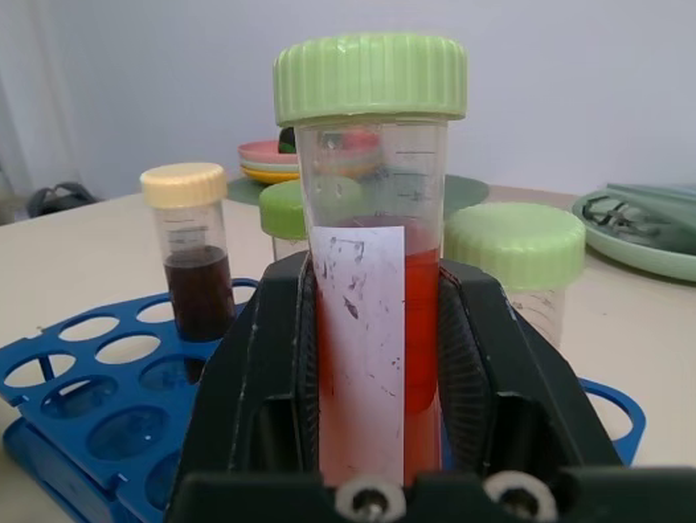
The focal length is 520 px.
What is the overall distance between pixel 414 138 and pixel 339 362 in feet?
0.13

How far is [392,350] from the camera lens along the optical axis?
0.288 ft

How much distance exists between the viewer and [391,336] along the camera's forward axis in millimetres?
87

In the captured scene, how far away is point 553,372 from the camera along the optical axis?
0.07 meters

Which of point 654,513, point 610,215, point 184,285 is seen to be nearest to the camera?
point 654,513

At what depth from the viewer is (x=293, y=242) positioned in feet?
0.50

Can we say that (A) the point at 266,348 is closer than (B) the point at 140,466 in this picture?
Yes

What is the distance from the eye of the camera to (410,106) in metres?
0.08

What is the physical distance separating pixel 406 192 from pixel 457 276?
1.8 centimetres

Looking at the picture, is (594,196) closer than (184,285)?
No

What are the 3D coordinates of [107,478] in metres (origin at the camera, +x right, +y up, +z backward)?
(-0.070, -0.063, -0.147)

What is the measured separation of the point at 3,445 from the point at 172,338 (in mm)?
93

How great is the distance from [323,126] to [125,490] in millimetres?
120

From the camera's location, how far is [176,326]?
22.4 cm

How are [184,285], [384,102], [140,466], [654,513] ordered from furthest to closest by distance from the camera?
[184,285] → [140,466] → [384,102] → [654,513]

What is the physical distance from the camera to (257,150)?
2.341 feet

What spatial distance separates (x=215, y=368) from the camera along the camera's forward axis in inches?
2.64

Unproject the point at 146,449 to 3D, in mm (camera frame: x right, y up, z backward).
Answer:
(-66, -62, -168)

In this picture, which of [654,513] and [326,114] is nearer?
[654,513]

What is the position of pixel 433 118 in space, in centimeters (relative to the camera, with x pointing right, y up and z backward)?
(1.3, 2.2, -8.2)

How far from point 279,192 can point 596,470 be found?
119 millimetres

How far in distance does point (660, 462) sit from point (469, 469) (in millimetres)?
167

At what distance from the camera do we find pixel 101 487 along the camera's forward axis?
5.94 inches
